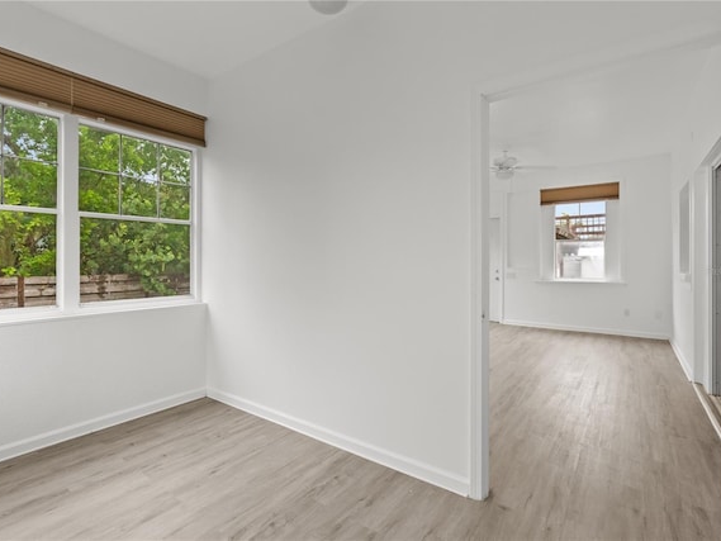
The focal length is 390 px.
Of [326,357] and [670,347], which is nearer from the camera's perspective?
[326,357]

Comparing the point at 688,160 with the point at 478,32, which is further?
the point at 688,160

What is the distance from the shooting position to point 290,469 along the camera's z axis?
93.2 inches

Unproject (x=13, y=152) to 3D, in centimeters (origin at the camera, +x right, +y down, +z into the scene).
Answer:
(-231, -78, 253)

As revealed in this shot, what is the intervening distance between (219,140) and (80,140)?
105 cm

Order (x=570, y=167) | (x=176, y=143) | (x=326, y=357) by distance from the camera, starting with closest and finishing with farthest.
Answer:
1. (x=326, y=357)
2. (x=176, y=143)
3. (x=570, y=167)

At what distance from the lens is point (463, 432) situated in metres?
2.17

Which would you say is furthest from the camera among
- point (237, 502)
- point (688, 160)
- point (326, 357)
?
point (688, 160)

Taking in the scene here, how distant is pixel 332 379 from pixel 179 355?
152 cm

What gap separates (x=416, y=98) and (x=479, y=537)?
2.28m

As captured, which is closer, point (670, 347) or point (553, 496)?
point (553, 496)

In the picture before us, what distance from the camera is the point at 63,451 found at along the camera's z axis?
251cm

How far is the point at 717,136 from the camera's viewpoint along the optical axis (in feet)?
9.30

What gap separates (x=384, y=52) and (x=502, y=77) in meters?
0.79

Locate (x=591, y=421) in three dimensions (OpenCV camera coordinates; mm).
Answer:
(1777, 1166, 3115)

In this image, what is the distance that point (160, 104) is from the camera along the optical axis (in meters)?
3.20

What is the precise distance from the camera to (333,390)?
2727 mm

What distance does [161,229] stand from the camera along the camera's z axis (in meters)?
3.37

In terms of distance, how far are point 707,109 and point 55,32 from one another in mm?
4876

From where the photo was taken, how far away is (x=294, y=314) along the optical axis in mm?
2958

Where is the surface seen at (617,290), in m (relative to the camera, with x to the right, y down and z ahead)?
(4.16, 0.33, 6.55)

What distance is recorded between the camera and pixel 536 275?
288 inches

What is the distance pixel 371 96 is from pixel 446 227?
3.24 feet
